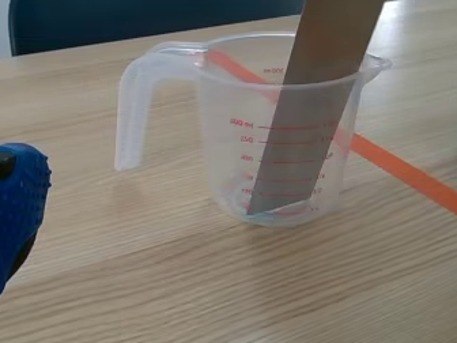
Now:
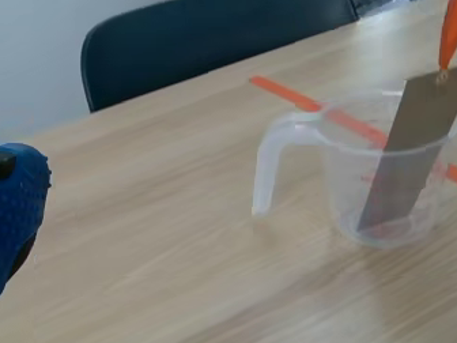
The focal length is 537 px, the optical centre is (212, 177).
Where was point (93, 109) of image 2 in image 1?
[14, 53]
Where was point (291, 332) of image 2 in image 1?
[103, 311]
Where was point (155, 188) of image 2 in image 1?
[29, 133]
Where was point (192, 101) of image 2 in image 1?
[118, 58]
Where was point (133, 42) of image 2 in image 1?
out of view
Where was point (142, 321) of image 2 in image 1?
out of view
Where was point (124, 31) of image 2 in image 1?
out of view
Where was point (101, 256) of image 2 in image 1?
out of view
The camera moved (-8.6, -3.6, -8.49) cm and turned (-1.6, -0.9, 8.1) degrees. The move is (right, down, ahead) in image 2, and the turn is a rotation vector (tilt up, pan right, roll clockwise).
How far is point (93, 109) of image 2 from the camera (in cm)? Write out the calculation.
Same point in image 1: (14, 53)
Lens distortion: small
Without the rotation = (14, 53) rotated by (1.6, 0.9, -8.1) degrees = (6, 67)
Disparity in x = 6 - 93 = -87 px
Pixels from centre = 6 - 212 = -206 px
Depth = (focal length × move right - pixels from centre × move ahead) / disparity = (537 × (-8.6) - (-206) × (-8.49)) / (-87) = (-4618.2 - 1748.94) / (-87) = -6367.14 / (-87) = 73.2 cm
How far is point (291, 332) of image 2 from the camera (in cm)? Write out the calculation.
Same point in image 1: (103, 311)
Lens distortion: small
Without the rotation = (103, 311) rotated by (1.6, 0.9, -8.1) degrees = (131, 308)
Disparity in x = 131 - 291 = -160 px
Pixels from centre = 131 - 212 = -81 px
Depth = (focal length × move right - pixels from centre × move ahead) / disparity = (537 × (-8.6) - (-81) × (-8.49)) / (-160) = (-4618.2 - 687.69) / (-160) = -5305.89 / (-160) = 33.2 cm
